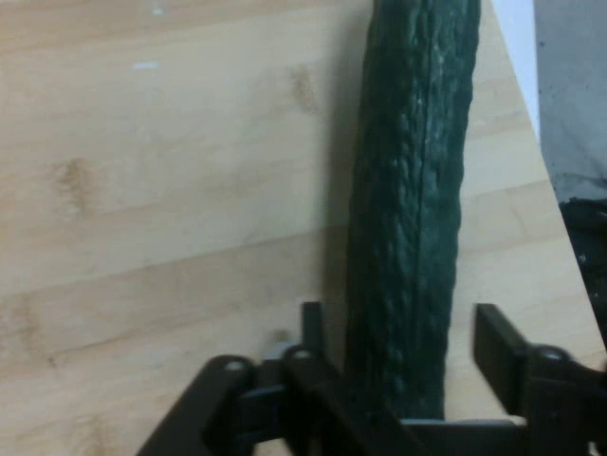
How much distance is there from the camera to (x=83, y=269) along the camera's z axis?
21.4cm

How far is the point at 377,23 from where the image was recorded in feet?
0.680

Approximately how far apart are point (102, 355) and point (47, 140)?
85 mm

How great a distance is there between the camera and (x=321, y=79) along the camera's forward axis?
24.2 cm

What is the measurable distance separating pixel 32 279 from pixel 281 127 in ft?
0.362

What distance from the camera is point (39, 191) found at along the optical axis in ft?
0.717

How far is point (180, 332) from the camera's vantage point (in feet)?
0.699

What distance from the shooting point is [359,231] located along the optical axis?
195 mm

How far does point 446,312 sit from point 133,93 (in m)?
0.147

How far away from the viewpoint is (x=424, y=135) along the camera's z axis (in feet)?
0.629

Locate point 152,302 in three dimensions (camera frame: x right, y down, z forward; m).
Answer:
(-0.057, 0.028, 0.214)

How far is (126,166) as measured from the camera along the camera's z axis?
224 mm

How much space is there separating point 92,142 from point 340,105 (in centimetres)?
10.1

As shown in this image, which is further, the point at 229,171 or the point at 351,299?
the point at 229,171

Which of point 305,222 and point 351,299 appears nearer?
point 351,299

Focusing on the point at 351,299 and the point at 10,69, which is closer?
the point at 351,299

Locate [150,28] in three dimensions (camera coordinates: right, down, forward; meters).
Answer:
(-0.063, -0.082, 0.238)

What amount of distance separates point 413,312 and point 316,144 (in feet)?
0.283

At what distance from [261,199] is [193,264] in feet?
0.121

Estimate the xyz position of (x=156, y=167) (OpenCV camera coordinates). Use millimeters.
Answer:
(-58, -23, 226)

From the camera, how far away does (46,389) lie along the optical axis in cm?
20.4
